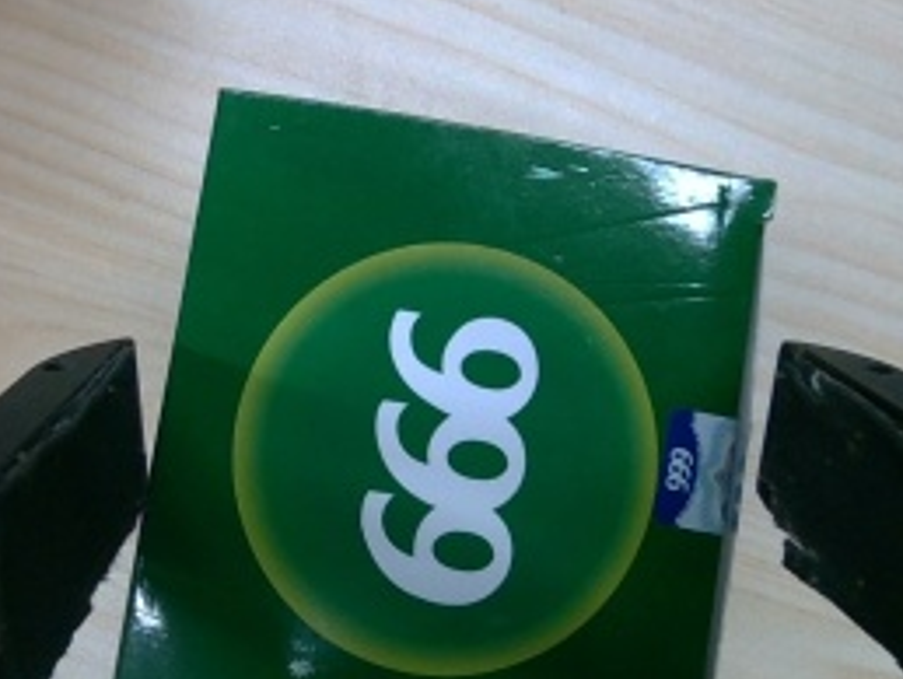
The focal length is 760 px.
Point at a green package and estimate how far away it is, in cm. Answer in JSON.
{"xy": [439, 523], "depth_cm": 9.6}
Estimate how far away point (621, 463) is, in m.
0.097
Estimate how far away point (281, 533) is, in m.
0.095
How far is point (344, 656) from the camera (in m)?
0.094
